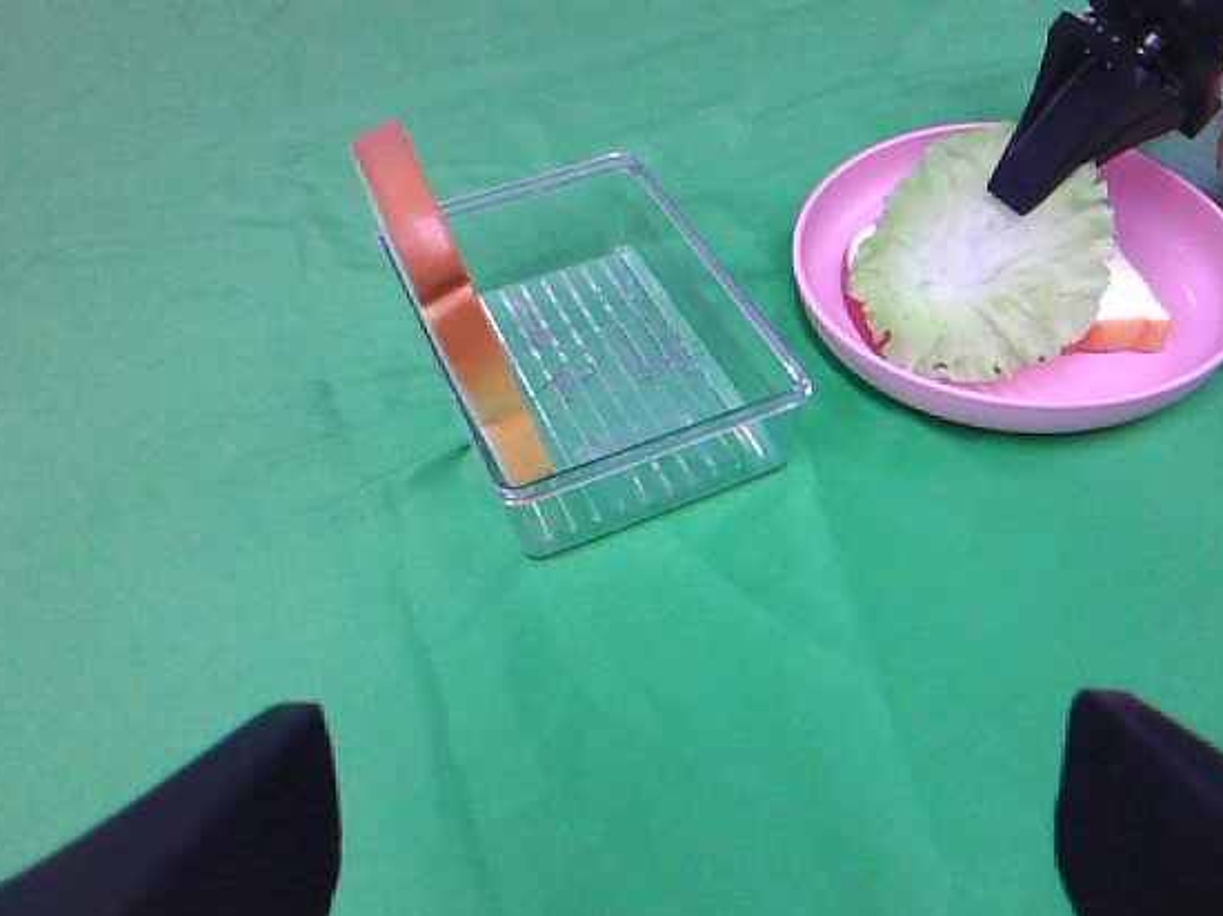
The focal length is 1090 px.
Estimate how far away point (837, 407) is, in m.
0.50
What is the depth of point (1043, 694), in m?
0.40
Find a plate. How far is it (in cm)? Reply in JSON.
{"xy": [1179, 239], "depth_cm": 54.1}
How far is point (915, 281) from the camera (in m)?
0.49
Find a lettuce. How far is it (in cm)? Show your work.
Location: (977, 287)
Opposite edges: (886, 209), (1094, 315)
Apparent span = sqrt((1094 - 886)^2 + (315 - 209)^2) = 233 px
Real span ≈ 10.4 cm
Distance from the camera = focal length * real span / apparent span = 1090 * 10.4 / 233 = 48.7 cm
